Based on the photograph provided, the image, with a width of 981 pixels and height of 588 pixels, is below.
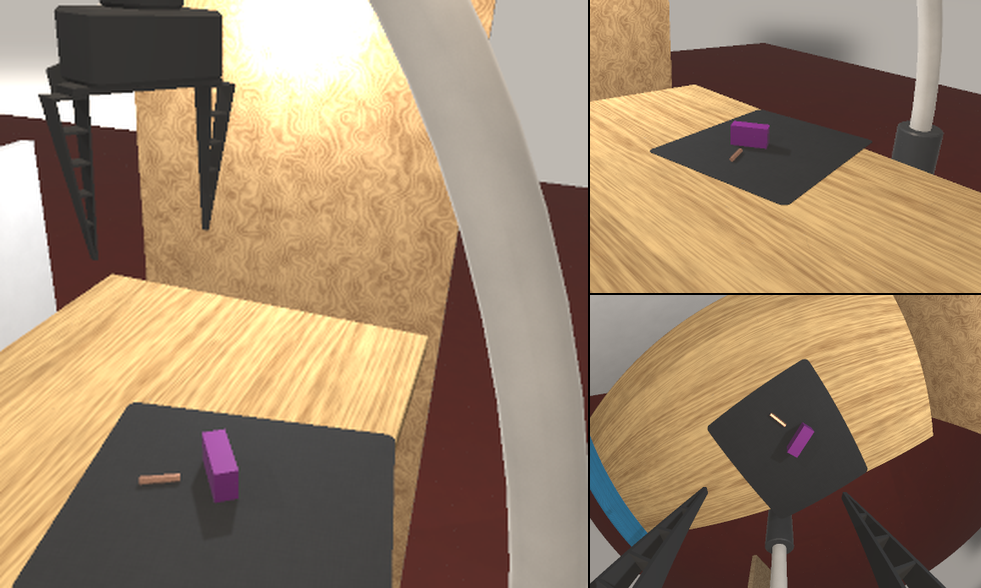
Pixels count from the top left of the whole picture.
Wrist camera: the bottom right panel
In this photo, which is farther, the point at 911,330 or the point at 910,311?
the point at 911,330

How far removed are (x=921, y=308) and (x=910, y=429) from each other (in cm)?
38.3

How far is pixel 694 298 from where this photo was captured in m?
0.36

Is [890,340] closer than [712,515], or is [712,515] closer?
[890,340]

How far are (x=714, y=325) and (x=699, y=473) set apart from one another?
0.36 metres

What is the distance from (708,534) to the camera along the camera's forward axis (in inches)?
61.90

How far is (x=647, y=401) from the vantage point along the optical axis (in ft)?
1.15

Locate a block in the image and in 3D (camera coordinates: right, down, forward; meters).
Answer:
(800, 439), at (0.029, -0.003, 0.352)

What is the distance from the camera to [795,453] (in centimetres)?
36.0

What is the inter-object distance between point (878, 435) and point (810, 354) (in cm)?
25.2

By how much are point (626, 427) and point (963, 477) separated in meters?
3.15

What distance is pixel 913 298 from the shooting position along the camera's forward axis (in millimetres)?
302

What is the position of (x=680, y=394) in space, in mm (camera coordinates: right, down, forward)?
(-246, -113, 351)

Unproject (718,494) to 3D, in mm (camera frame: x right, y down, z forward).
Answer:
(-180, 145, 433)

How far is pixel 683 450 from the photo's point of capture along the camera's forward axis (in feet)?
1.29

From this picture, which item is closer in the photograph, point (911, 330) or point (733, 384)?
point (733, 384)

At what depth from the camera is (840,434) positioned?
388mm

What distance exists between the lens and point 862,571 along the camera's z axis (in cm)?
188.4
